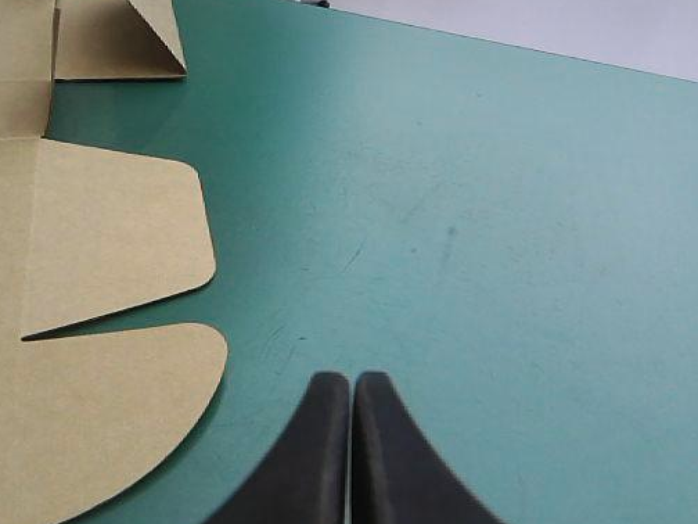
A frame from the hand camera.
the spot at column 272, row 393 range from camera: 33.5 centimetres
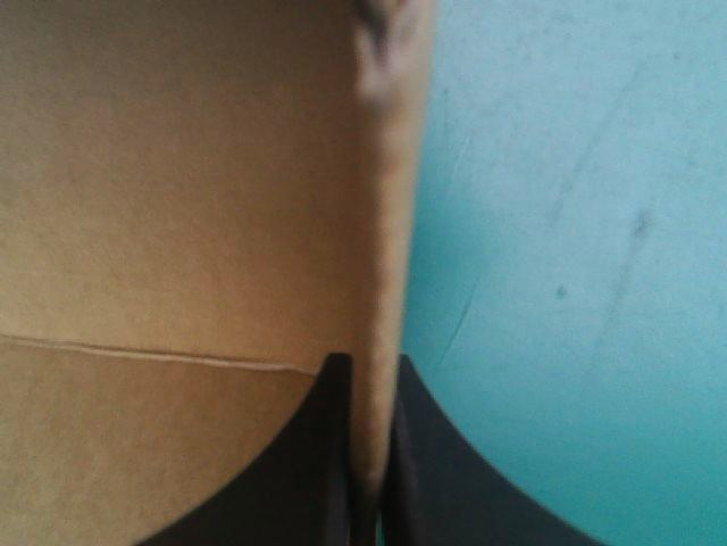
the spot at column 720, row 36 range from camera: 19.8 centimetres
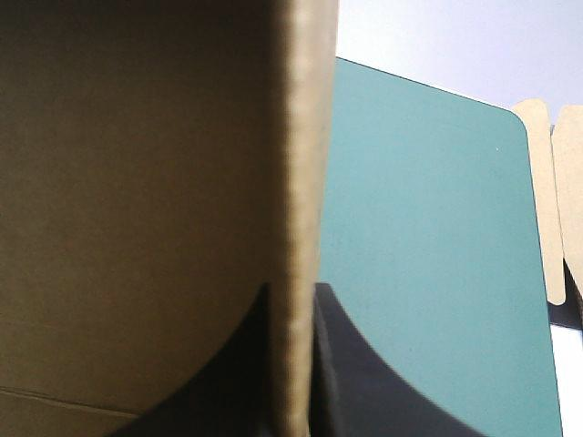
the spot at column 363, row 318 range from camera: 46.4 centimetres
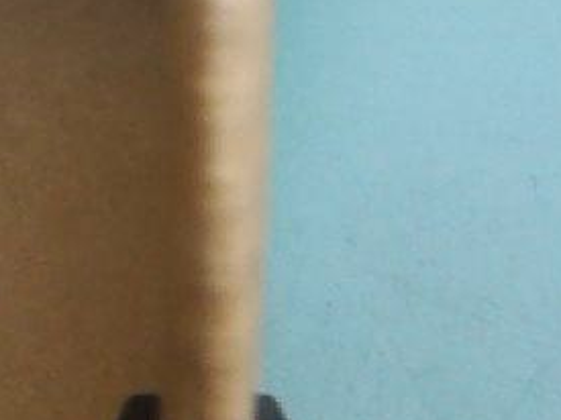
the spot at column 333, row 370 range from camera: 45.0 centimetres
